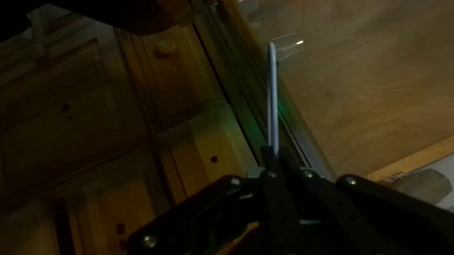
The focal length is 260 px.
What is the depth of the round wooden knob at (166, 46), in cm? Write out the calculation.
Physical span ~ 4.5 cm
Edge pixels: (156, 46), (175, 46)
Span in the image = 175 - 156 = 19 px
Distance from the camera = focal length * physical span / span in the image = 260 * 4.5 / 19 = 61.6 cm
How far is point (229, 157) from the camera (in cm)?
44.4
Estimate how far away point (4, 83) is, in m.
0.709
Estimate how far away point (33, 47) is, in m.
0.711
